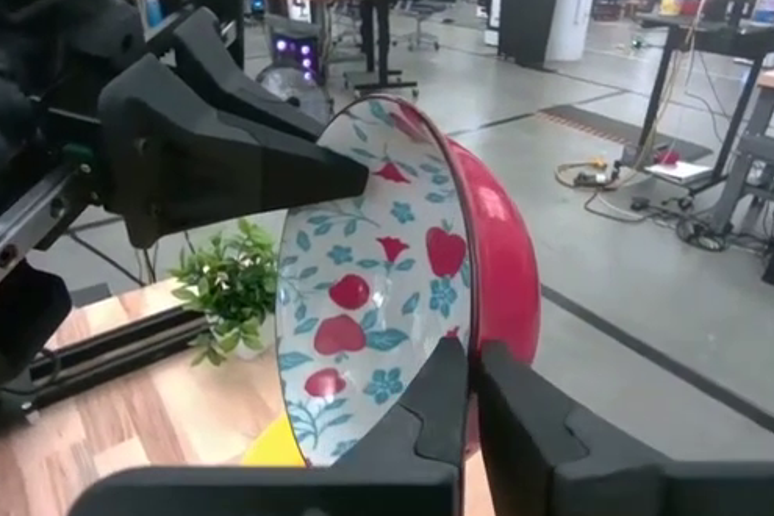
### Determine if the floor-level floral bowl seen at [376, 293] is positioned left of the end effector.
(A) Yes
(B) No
A

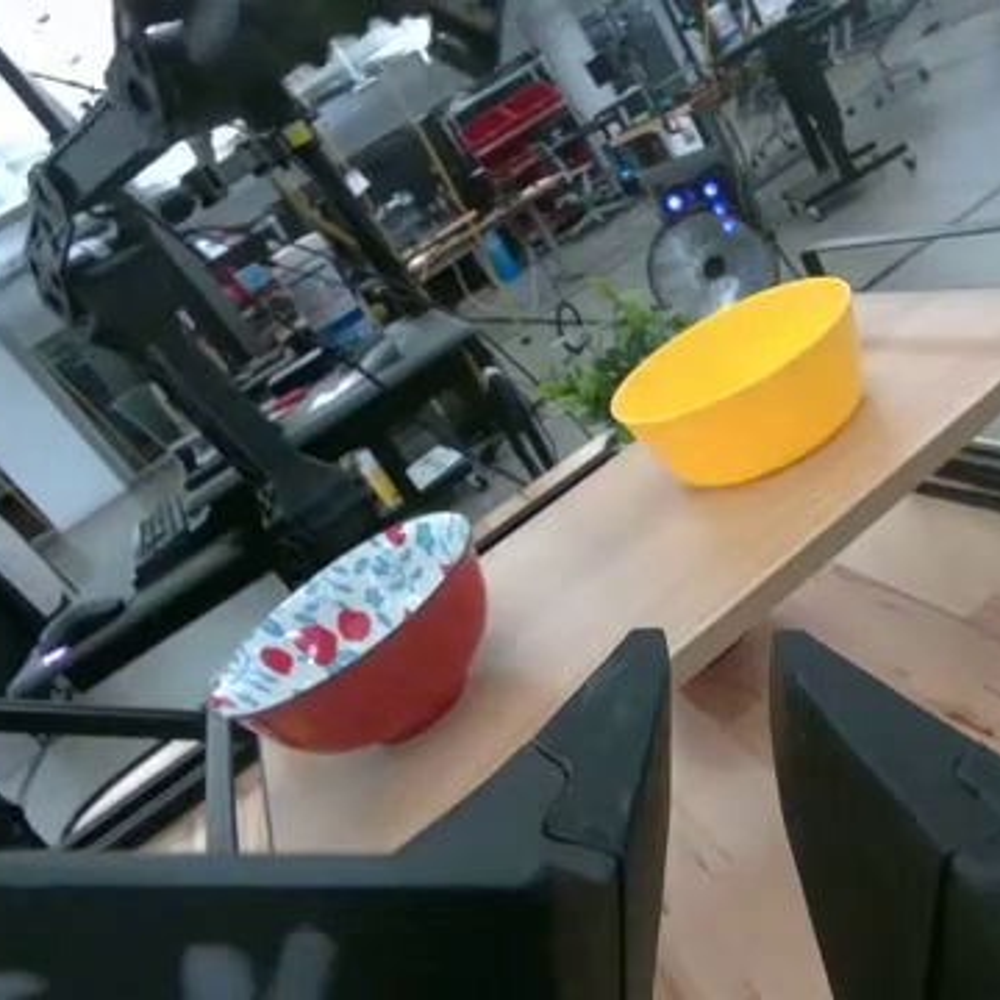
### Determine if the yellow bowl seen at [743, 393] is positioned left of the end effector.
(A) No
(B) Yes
A

